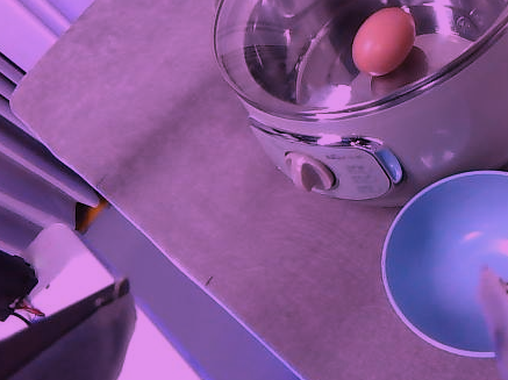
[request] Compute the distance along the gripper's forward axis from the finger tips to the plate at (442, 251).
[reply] around 8.5 inches
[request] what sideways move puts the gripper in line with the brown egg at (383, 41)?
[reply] 2.2 inches to the right
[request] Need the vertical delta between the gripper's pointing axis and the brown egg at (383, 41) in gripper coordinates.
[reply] 1.4 inches up
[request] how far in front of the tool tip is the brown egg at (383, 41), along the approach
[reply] around 11.5 inches
